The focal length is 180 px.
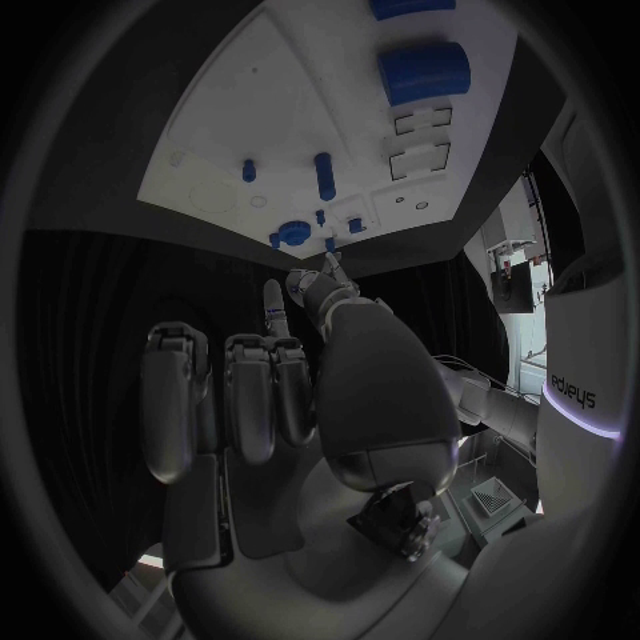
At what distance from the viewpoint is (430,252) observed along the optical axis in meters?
0.530

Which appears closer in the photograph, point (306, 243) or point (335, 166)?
point (335, 166)

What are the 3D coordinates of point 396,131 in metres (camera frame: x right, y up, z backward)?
(0.074, 0.139, -0.120)

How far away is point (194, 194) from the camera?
0.172 meters

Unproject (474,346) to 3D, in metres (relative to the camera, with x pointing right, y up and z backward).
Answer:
(1.240, -0.170, -1.074)

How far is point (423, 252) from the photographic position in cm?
52.7

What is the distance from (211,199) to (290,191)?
0.348 feet

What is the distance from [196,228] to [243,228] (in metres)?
0.083

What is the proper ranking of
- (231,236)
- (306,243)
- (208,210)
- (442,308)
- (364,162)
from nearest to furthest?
(364,162) < (208,210) < (231,236) < (306,243) < (442,308)

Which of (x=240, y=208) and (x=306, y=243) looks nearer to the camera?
(x=240, y=208)

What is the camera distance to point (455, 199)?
0.744 ft

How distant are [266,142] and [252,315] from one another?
81.1 centimetres

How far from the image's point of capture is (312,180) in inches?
7.19

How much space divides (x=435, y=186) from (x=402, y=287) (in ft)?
3.317

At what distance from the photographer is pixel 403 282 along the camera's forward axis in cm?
112.8

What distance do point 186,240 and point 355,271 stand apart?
59.5 centimetres

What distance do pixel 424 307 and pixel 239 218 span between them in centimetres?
122.7

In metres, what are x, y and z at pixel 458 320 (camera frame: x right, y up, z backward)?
(1.122, -0.011, -1.152)

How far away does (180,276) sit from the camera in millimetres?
598

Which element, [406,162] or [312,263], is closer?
[406,162]

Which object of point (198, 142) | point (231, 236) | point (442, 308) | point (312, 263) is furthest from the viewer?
point (442, 308)

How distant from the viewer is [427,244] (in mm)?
458

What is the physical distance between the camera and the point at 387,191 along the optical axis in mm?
221
